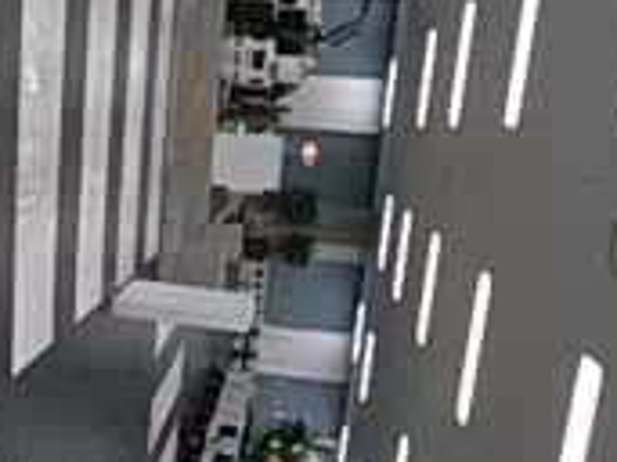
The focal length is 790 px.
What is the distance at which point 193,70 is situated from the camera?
6960 millimetres

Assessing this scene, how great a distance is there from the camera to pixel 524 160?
598.7 cm

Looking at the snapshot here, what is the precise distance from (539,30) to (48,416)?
14.560 feet

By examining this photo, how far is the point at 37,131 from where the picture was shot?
10.484ft

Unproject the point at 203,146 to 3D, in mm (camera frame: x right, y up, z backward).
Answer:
(-1029, 816, -7623)

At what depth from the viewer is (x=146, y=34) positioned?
16.904 ft

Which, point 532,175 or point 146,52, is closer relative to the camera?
point 146,52

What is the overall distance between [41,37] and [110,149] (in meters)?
1.348

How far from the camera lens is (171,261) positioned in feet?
22.730

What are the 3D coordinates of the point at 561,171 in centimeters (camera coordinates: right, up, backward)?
(150.5, 34.7, -520.0)

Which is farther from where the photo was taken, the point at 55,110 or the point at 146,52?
the point at 146,52

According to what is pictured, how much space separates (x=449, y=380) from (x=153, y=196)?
10.634 ft

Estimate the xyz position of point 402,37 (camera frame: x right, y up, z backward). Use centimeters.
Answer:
(134.3, 291.5, -1271.3)

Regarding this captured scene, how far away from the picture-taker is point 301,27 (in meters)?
9.635

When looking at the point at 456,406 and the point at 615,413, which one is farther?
the point at 456,406

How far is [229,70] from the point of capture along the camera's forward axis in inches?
355.92

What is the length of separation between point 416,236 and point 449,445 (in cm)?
357.9

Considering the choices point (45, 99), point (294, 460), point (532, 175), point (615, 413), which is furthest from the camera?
point (294, 460)

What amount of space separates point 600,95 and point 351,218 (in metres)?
8.386

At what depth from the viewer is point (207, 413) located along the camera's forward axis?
10.946 m

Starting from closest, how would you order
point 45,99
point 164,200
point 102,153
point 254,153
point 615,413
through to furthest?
point 45,99
point 615,413
point 102,153
point 164,200
point 254,153

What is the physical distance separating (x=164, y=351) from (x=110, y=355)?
2404 millimetres

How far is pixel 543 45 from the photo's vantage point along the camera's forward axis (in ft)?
19.496
